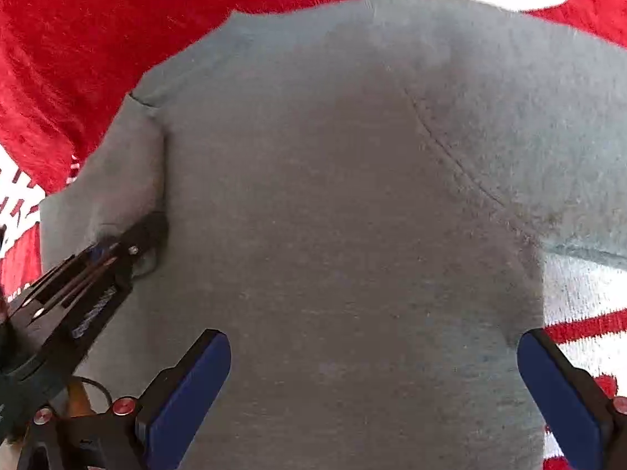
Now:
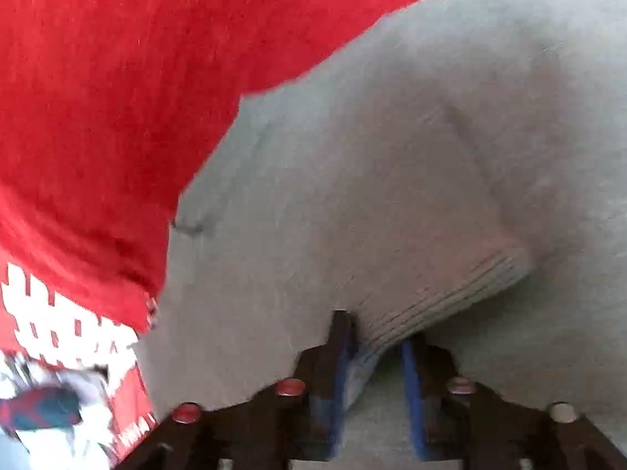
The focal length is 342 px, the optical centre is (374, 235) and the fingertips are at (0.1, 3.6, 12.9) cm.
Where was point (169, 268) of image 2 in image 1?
[109, 133]
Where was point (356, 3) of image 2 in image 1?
out of view
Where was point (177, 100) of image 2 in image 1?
out of view
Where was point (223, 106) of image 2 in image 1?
[219, 11]
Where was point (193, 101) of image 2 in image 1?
out of view
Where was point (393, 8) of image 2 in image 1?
out of view
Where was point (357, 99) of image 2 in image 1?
[317, 48]
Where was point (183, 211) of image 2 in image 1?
[144, 85]
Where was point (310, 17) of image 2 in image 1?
out of view
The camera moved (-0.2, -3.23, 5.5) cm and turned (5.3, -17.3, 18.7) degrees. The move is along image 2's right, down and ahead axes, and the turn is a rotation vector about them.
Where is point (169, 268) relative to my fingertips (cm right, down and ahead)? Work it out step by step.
Match in image 1: (109, 133)
Lens distortion: too large to triangulate
Depth ~ 26.5 cm
Right of the camera ~ -18.3 cm
Down from the camera ~ 2.9 cm
Offset = (right, down, depth) - fingertips = (-18.3, 2.9, 26.5) - (0.1, 3.6, 12.9) = (-18.4, -0.7, 13.6) cm
If I closed now, would that point be between the fingertips? no
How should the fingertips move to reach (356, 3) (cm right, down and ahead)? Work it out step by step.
Match in image 1: out of view, so can't triangulate
Depth ~ 17.1 cm
Right of the camera ~ -1.1 cm
Down from the camera ~ -14.1 cm
Offset = (right, down, depth) - fingertips = (-1.1, -14.1, 17.1) - (0.1, 3.6, 12.9) = (-1.2, -17.7, 4.2) cm
If I closed now, would that point be between the fingertips? no
